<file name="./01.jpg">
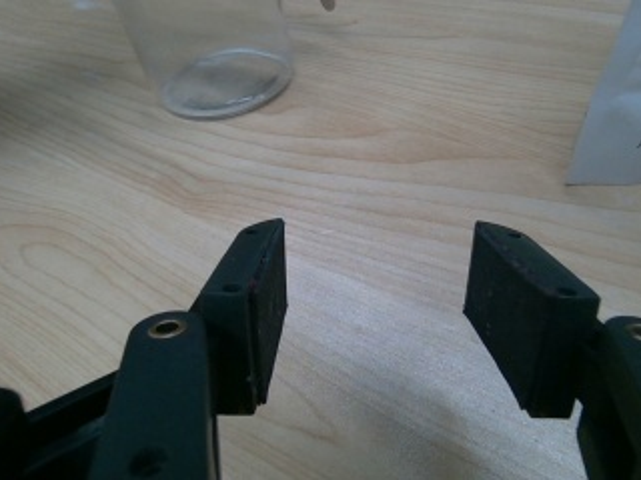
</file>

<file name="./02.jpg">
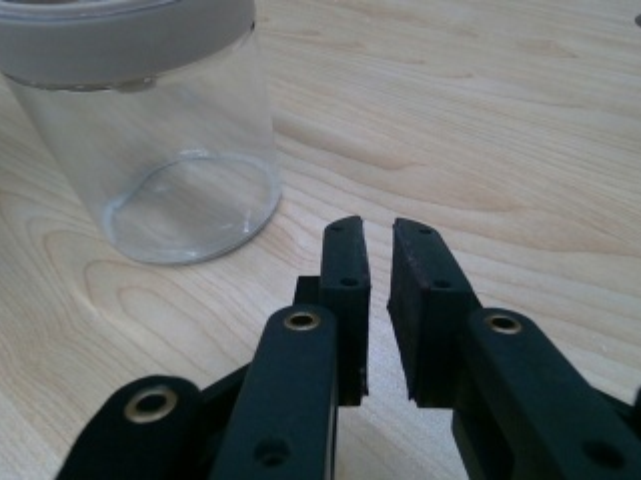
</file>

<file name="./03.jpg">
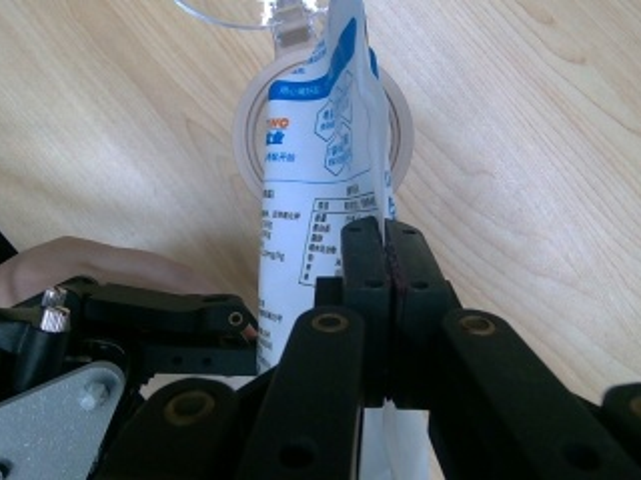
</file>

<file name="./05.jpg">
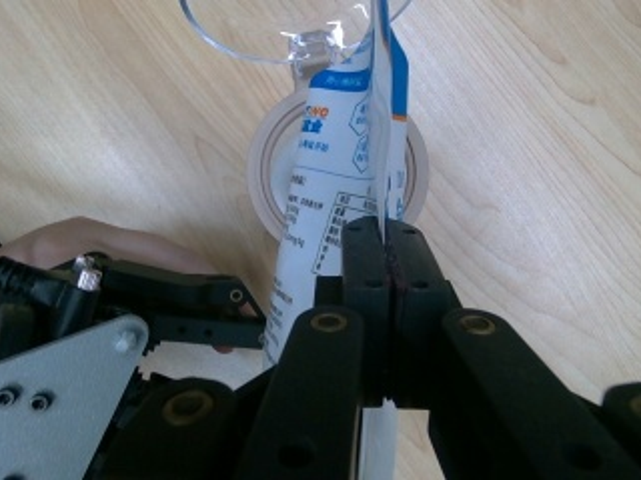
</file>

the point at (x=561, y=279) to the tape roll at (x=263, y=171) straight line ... 21cm.
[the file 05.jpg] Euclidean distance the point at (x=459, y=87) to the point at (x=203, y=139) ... 17cm.
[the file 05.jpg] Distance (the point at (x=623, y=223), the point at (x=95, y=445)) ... 31cm.
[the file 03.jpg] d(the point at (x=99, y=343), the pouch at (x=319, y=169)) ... 9cm.
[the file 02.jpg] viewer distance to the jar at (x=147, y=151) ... 13cm.
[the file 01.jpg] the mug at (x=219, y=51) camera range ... 20cm.
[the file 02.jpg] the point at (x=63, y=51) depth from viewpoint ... 11cm.
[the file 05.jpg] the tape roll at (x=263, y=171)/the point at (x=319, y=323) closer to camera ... The point at (x=319, y=323).
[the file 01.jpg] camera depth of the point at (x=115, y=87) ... 26cm.
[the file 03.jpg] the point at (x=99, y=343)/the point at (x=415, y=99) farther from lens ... The point at (x=415, y=99).
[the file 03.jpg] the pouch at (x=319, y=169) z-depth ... 14cm.
